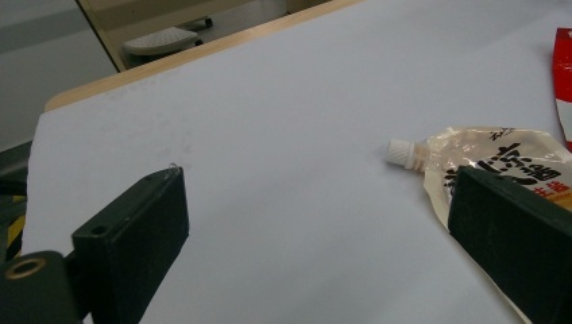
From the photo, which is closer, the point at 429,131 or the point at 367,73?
the point at 429,131

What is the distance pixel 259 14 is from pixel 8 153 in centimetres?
164.4

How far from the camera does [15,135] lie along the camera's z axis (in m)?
1.170

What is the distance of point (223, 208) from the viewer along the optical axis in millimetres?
209

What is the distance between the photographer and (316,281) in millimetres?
167

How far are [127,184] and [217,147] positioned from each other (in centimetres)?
7.8

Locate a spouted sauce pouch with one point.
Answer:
[491,168]

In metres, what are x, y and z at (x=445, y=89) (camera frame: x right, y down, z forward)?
(0.150, -0.068, 0.274)

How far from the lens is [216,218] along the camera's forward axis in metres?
0.205

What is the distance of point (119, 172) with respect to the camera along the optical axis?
24.7 centimetres

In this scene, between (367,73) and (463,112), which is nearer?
(463,112)

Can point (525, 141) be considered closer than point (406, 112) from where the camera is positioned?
Yes

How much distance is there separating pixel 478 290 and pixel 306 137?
0.515 feet

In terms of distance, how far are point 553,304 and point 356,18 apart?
1.370 ft

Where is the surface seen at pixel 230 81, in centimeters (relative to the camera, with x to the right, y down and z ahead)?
(-6.3, -9.0, 32.9)

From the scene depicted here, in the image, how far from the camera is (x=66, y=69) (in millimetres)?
1143

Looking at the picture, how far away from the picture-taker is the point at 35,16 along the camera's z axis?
101.9cm

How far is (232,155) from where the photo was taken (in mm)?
245
